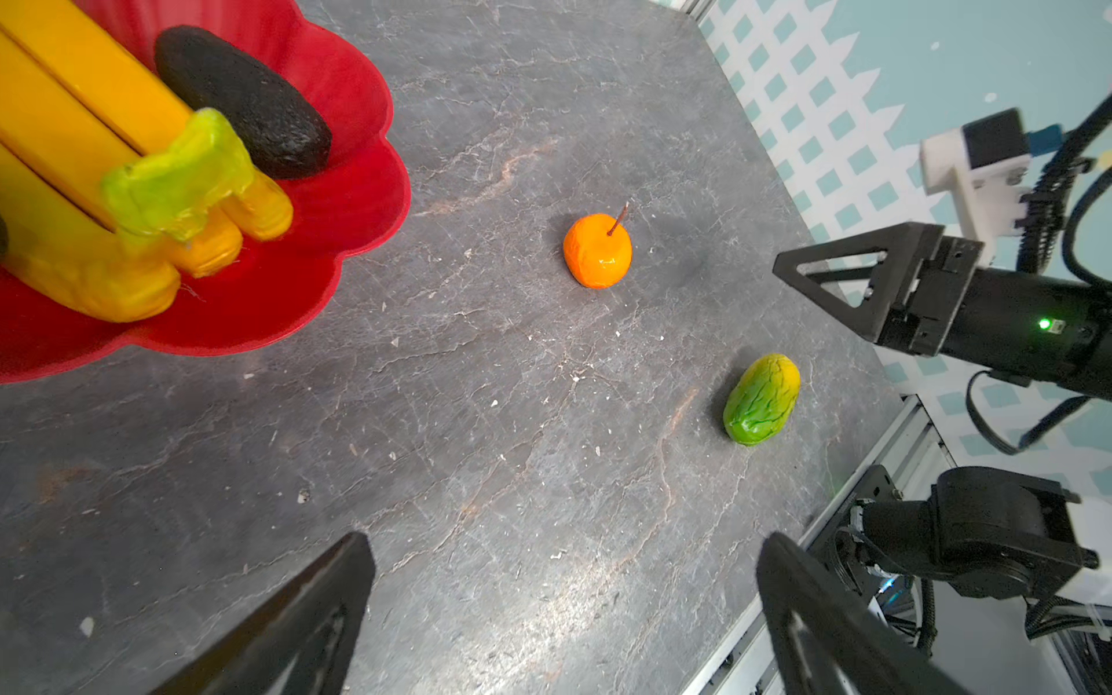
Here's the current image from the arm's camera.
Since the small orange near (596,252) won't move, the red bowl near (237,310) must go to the right in the image to meet it.
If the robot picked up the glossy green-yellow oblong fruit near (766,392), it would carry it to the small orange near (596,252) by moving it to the left in the frame.
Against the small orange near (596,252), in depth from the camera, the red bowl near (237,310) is closer.
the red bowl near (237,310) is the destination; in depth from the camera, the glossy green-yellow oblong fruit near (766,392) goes closer
